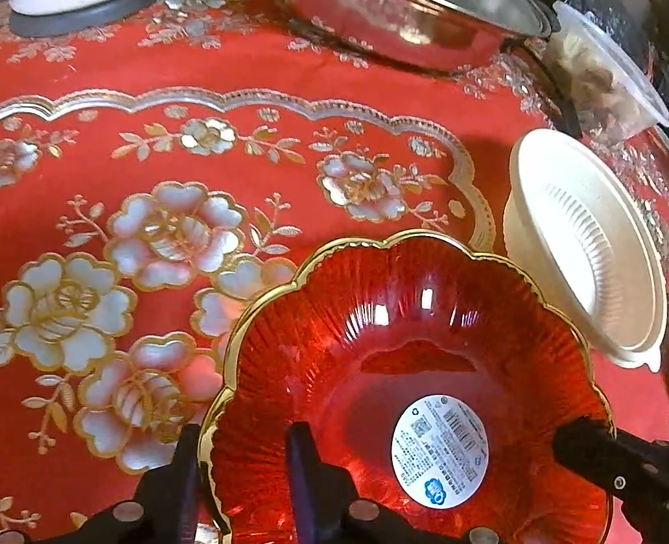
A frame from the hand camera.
How far from the camera would you say the spot at pixel 288,218 is?
Answer: roughly 18.8 cm
How far from the camera would you say the spot at pixel 402,96 is?
Answer: roughly 25.9 cm
How far from the camera would you say the spot at pixel 196,111 is?
Answer: roughly 20.3 cm
How far from the camera would you say the spot at pixel 360,450 is?
Answer: roughly 13.0 cm
How far from the camera would you say the spot at pixel 18,461 is?
Answer: roughly 10.7 cm
How far from the camera would you say the spot at pixel 480,376 is?
Answer: roughly 15.8 cm
What's the 3D distance the spot at pixel 362,420 to the spot at pixel 196,111?
Answer: roughly 18.0 cm
